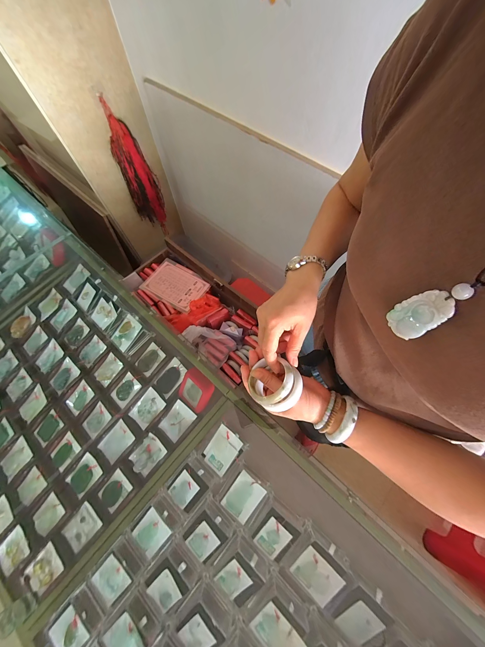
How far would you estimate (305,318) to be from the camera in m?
0.307

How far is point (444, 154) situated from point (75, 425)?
2.265ft

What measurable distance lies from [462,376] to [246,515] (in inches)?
16.53

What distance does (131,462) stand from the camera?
46.8 cm

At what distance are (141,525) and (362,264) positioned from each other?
0.559 metres

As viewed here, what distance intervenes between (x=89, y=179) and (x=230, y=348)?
2.750 feet

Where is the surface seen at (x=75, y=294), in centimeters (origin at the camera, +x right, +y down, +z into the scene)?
(-44.5, -7.6, 59.6)

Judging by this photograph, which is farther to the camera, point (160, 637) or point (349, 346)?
point (160, 637)

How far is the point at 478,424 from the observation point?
16.8 cm

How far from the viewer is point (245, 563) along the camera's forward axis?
14.70 inches

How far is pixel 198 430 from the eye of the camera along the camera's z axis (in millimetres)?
487

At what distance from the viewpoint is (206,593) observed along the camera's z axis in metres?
0.393

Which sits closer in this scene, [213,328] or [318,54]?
[318,54]

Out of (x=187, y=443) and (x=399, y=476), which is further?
(x=187, y=443)

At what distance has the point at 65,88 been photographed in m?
0.646

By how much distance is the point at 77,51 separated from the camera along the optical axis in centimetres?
62.0

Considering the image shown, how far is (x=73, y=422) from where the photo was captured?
48.8cm

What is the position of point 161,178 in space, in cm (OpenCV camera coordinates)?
(-37.3, -67.1, 103.6)

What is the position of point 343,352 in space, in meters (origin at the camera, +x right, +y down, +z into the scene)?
(0.143, 0.041, 0.318)

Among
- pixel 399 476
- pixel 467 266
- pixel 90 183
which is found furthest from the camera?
pixel 90 183

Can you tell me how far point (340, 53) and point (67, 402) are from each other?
875mm

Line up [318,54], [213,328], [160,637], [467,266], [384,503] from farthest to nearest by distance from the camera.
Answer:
[384,503]
[213,328]
[318,54]
[160,637]
[467,266]

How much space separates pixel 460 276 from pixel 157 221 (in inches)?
50.28
